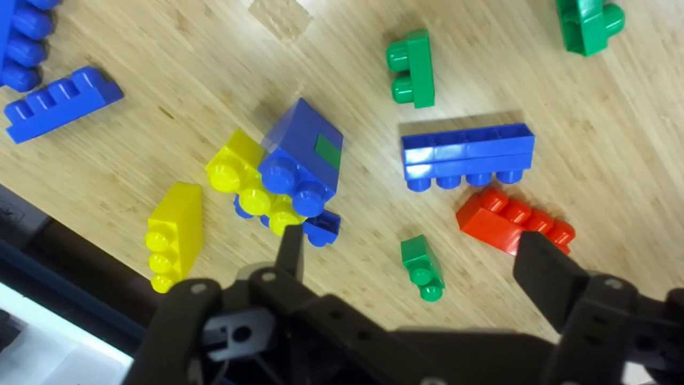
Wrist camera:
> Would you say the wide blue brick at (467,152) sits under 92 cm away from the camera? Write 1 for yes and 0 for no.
1
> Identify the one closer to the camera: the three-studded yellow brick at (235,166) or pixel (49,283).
The three-studded yellow brick at (235,166).
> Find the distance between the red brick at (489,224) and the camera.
44.1 cm.
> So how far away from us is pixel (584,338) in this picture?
8.5 cm.
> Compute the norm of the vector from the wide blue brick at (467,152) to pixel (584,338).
32.4 cm.
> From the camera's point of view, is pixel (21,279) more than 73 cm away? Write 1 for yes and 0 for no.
0
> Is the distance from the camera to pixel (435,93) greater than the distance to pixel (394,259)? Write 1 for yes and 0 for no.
0
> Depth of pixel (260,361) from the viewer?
11.3 cm.
